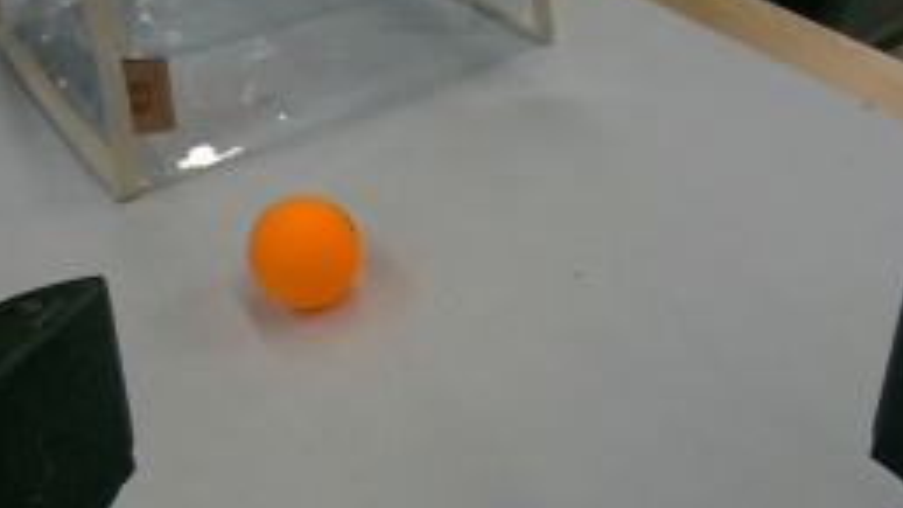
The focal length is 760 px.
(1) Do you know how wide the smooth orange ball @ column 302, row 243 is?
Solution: Around 3.7 centimeters across.
